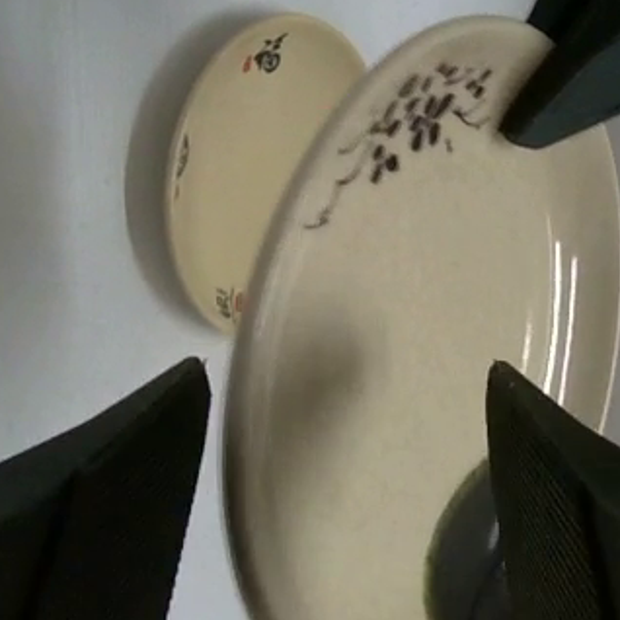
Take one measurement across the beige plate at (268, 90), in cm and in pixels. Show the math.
Real size ≈ 13.4 cm
Edges: (179, 275), (309, 18)
Size in the image = sqrt((309 - 179)^2 + (275 - 18)^2) = 288 px
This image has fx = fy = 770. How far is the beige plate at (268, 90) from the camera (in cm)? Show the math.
Distance = focal length * real size / size in the image = 770 * 13.4 / 288 = 35.8 cm
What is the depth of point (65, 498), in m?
0.08
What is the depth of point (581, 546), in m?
0.08
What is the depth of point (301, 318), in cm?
14.2
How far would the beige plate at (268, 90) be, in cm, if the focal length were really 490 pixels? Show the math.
Distance = focal length * real size / size in the image = 490 * 13.4 / 288 = 22.8 cm
